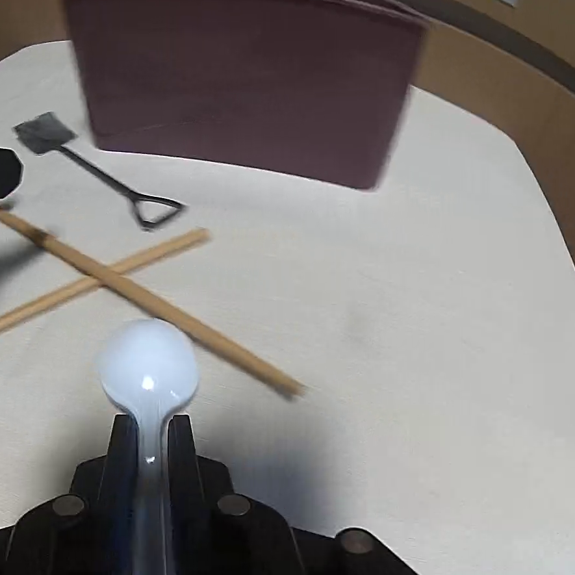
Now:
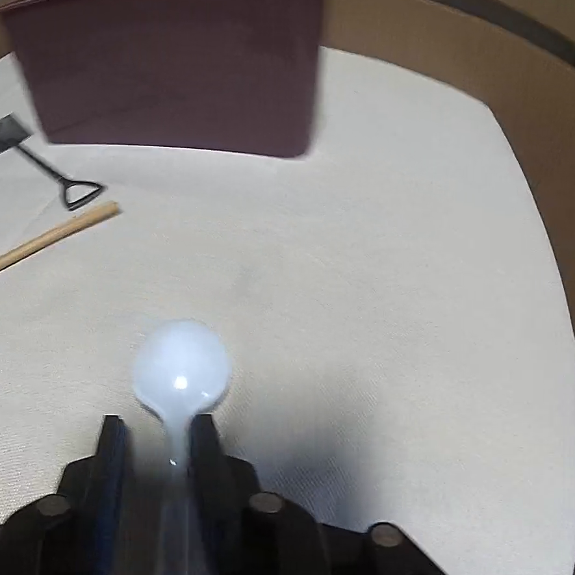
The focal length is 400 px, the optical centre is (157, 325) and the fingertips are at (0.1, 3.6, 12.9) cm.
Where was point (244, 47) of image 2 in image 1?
[329, 71]
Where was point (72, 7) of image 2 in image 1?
[150, 0]
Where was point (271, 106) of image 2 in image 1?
[350, 136]
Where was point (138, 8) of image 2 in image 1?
[226, 13]
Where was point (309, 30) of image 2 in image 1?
[401, 66]
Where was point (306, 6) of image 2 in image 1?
[401, 42]
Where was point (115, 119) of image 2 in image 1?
[182, 131]
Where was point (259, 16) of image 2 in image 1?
[350, 42]
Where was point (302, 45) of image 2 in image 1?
[391, 79]
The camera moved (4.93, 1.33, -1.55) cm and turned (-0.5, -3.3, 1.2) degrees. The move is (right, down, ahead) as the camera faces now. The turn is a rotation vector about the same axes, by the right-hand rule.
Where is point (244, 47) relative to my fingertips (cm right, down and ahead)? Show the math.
In image 1: (329, 71)
Lens distortion: too large to triangulate
Depth ≈ 15.9 cm
Right of the camera ≈ 4.3 cm
Down from the camera ≈ -13.8 cm
From the fingertips = (right, down, depth) - fingertips = (4.3, -13.8, 15.9) - (0.1, 3.6, 12.9) = (4.2, -17.4, 3.0) cm
Between the fingers? no
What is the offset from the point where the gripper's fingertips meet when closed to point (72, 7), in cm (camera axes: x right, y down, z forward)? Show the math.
In image 1: (150, 0)
Lens distortion: too large to triangulate
Depth ≈ 16.0 cm
Right of the camera ≈ -4.5 cm
Down from the camera ≈ -17.0 cm
From the fingertips = (right, down, depth) - fingertips = (-4.5, -17.0, 16.0) - (0.1, 3.6, 12.9) = (-4.6, -20.6, 3.1) cm
Between the fingers? no
